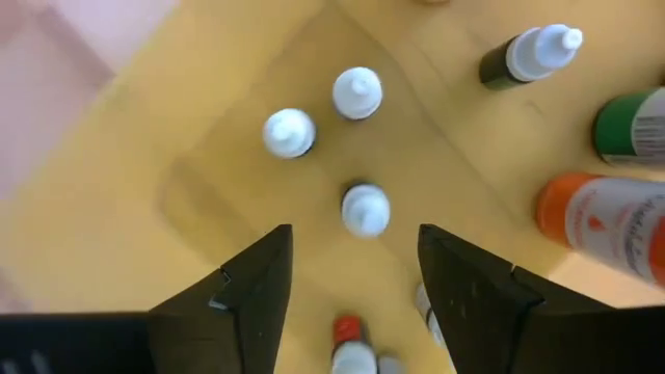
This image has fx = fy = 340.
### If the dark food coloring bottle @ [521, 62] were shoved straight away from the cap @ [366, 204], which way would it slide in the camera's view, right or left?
right

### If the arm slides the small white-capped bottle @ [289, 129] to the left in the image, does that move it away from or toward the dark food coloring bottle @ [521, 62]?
away from

